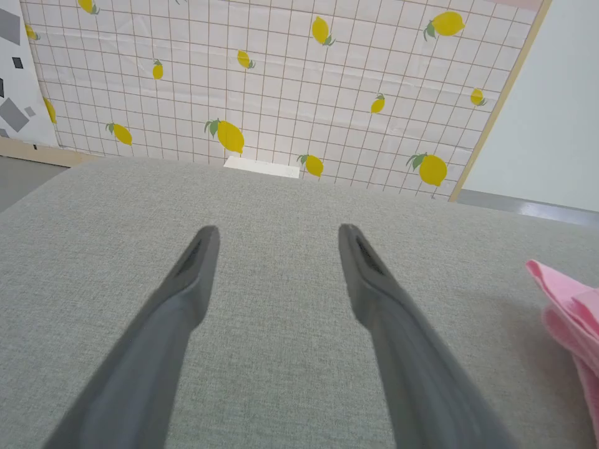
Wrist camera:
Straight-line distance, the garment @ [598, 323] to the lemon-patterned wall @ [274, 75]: 77.7 centimeters.
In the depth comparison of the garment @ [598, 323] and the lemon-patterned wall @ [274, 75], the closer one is the garment.
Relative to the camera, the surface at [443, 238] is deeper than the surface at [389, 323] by 25.4 centimeters.
